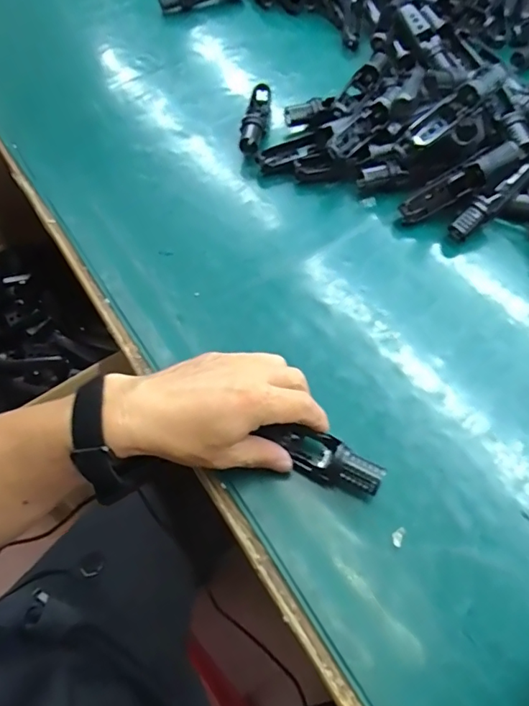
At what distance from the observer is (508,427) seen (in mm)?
409

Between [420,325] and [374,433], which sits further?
[420,325]

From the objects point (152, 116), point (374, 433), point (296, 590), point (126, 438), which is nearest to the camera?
point (126, 438)

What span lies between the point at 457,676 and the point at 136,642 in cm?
31.4

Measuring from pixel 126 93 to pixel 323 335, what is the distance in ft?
1.47

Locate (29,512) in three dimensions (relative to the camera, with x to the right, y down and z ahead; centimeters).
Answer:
(-16.6, 11.2, 34.8)

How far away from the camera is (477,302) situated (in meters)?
0.48

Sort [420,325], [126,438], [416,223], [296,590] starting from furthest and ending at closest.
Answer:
1. [416,223]
2. [420,325]
3. [296,590]
4. [126,438]

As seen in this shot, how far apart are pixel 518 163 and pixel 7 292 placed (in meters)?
0.71

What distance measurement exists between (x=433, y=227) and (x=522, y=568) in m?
0.33

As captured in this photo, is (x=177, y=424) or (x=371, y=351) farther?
(x=371, y=351)

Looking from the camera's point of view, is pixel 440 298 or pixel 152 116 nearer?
pixel 440 298

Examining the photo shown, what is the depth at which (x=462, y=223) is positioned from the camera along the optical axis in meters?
0.51

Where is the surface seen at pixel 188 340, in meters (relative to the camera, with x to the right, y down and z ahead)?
(-0.071, -0.012, 0.462)

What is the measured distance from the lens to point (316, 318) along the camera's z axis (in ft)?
1.52

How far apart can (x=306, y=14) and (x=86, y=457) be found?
75.7 centimetres

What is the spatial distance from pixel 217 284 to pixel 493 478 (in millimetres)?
298

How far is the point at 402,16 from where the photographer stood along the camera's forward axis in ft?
2.12

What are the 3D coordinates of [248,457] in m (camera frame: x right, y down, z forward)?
(-0.012, 0.076, 0.357)

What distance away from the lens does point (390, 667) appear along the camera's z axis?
325 mm

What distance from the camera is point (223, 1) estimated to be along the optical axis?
760 millimetres

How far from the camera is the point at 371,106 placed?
0.54 m

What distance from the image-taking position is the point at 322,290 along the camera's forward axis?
482mm
